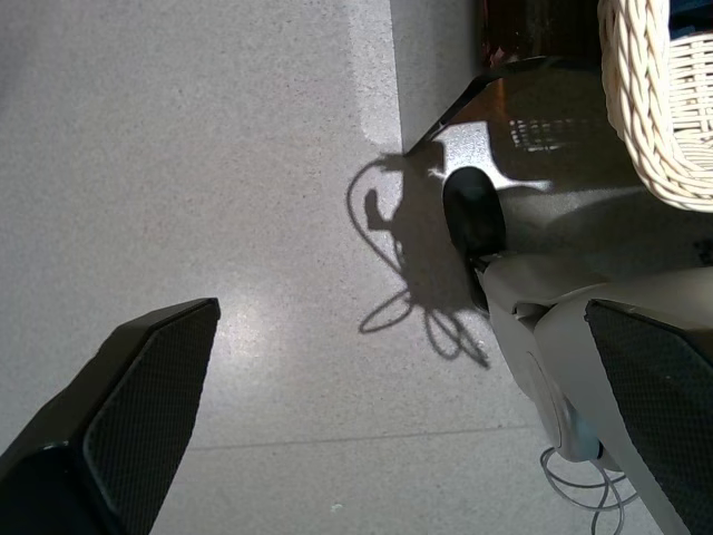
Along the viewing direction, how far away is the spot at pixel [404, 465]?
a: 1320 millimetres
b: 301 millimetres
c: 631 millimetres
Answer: c
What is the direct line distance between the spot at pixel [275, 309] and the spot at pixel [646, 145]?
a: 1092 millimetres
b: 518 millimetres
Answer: b
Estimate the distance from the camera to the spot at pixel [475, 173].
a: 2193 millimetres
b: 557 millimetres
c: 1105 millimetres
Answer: b
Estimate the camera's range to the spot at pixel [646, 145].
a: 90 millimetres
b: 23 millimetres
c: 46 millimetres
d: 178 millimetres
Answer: d
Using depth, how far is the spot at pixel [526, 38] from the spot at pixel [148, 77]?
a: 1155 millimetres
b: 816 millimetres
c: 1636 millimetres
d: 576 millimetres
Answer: d
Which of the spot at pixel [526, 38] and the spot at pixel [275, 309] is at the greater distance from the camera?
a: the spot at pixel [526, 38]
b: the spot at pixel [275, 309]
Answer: b
